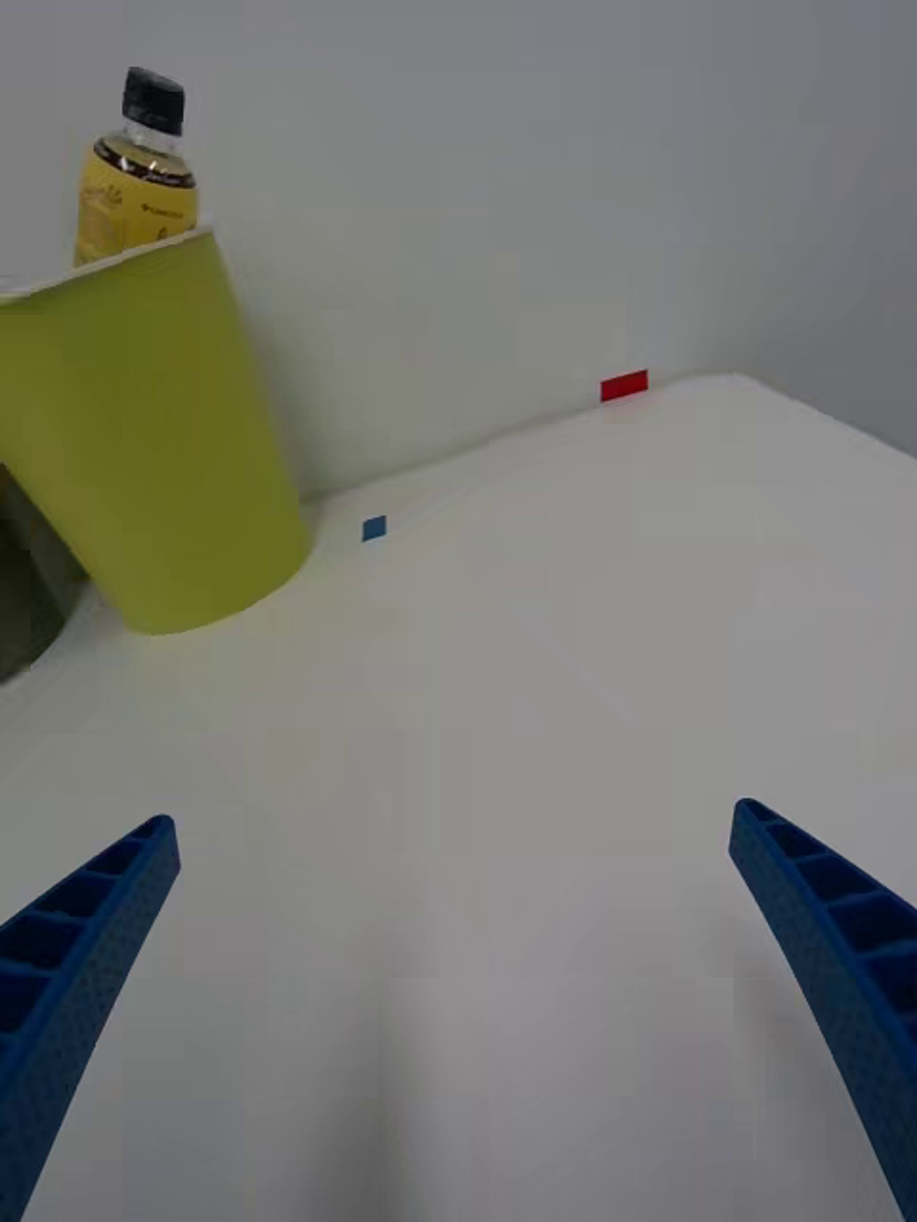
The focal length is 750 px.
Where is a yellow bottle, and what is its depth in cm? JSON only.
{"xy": [134, 178], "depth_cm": 41.3}
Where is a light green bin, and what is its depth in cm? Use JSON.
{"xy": [161, 468], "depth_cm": 47.0}
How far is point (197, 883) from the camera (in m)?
0.316
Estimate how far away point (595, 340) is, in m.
0.643
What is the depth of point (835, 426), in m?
0.497
